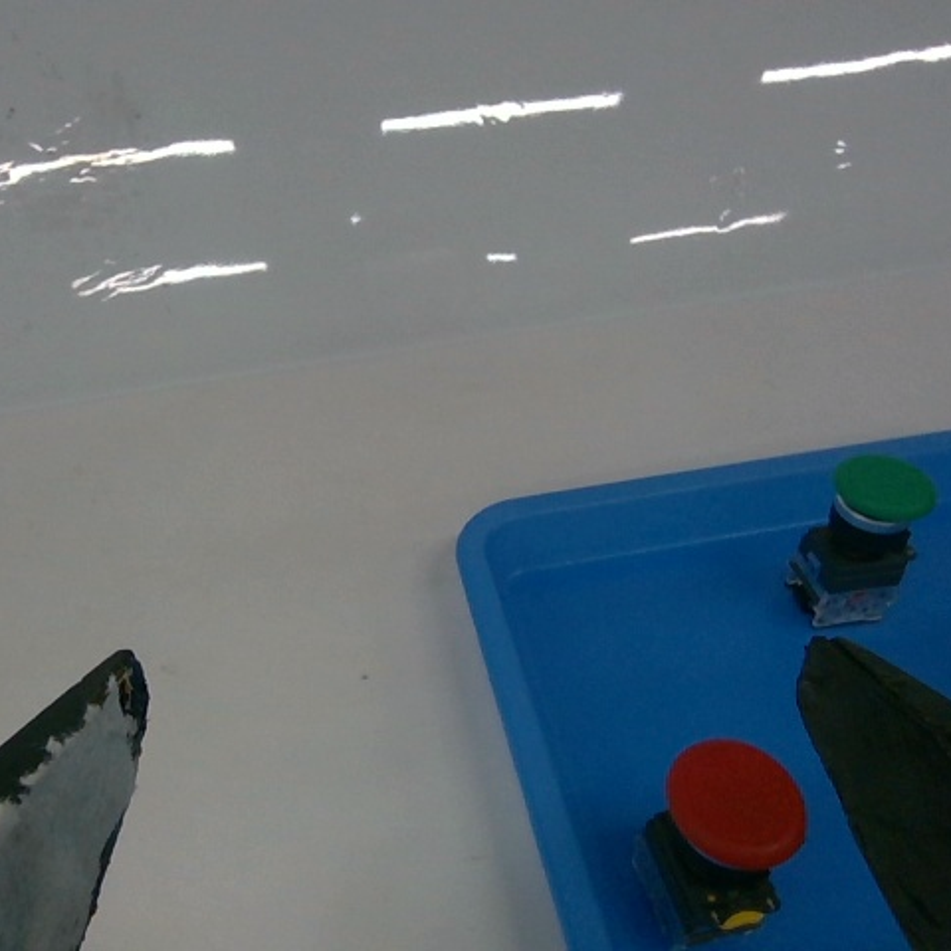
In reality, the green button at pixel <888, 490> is 39 mm wide.
